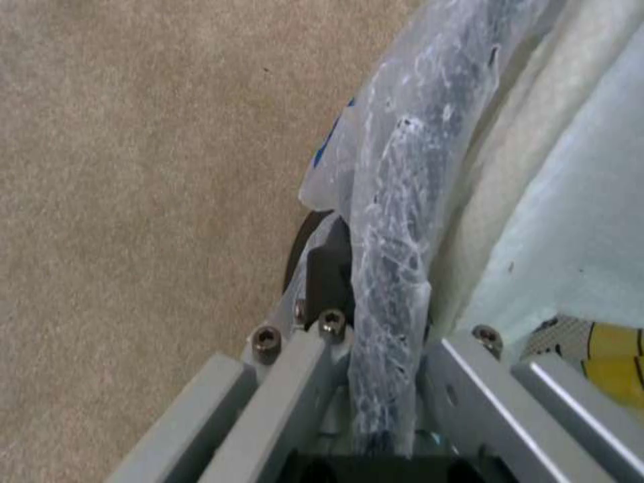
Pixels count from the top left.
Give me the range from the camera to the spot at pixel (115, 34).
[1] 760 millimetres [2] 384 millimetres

2

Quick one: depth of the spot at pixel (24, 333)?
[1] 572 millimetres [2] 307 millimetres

2

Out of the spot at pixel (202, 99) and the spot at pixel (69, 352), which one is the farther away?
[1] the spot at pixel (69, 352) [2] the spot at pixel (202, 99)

2

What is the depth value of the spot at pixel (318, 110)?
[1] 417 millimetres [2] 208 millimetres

1

